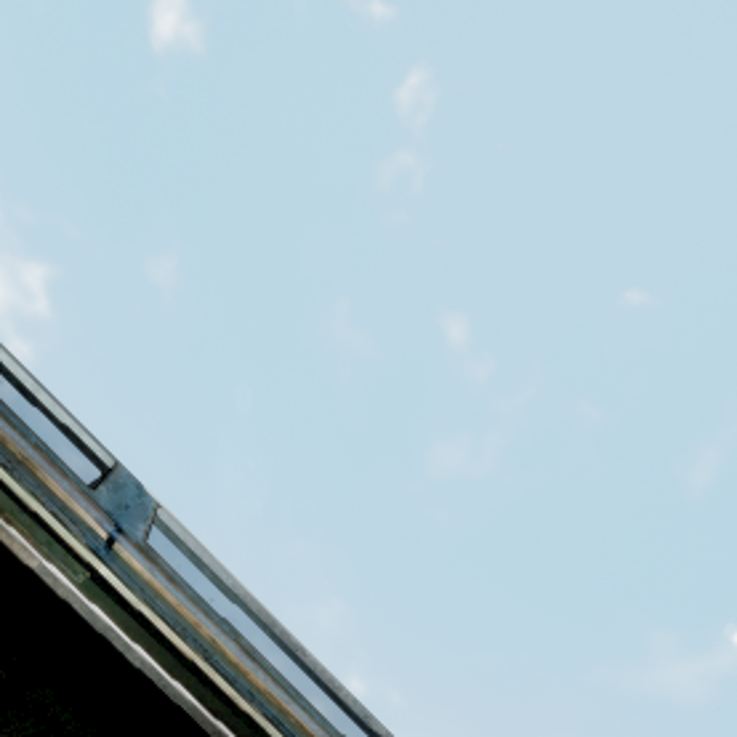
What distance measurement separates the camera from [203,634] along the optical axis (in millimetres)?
1933

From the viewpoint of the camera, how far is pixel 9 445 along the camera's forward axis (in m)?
1.87

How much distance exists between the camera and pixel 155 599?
1.84 m

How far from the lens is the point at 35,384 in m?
2.69

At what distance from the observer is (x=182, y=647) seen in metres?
1.54
